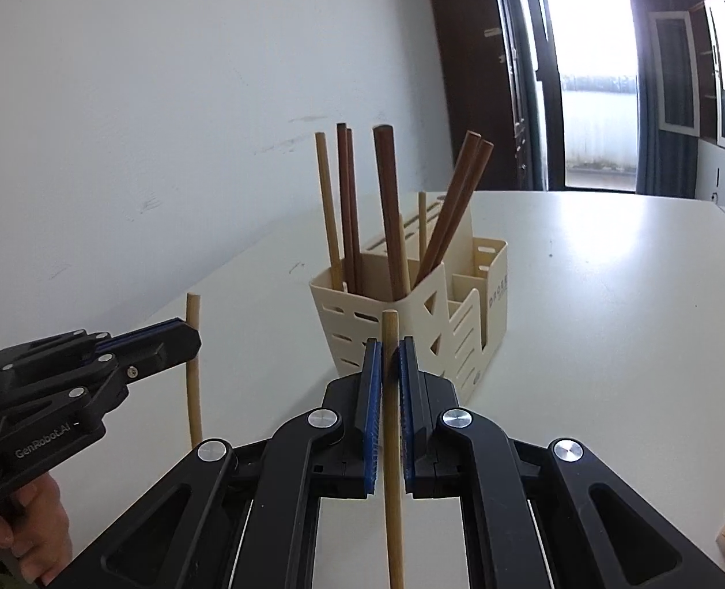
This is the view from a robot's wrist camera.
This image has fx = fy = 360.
If I'm looking through this camera, how far away is the spot at x=114, y=207? Report lengths in inches. Round it. Format: JSON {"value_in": 22}
Tell me the depth offset from the spot at x=244, y=245 to the spot at x=604, y=14. Report lengths in inches. Round it. Format: JSON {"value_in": 31}
is the camera less than 9 in away from the spot at x=660, y=279
Format: JSON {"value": false}
How long would a straight line from the spot at x=660, y=279 to the spot at x=114, y=207 be? Report lengths in inches. Round it. Format: JSON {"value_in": 38}
Between the spot at x=496, y=489 and the spot at x=457, y=48, which is at greater depth? Format: JSON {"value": "spot at x=457, y=48"}
Give me the depth of the spot at x=446, y=41. Report lengths in inches. Round it. Format: JSON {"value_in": 67}
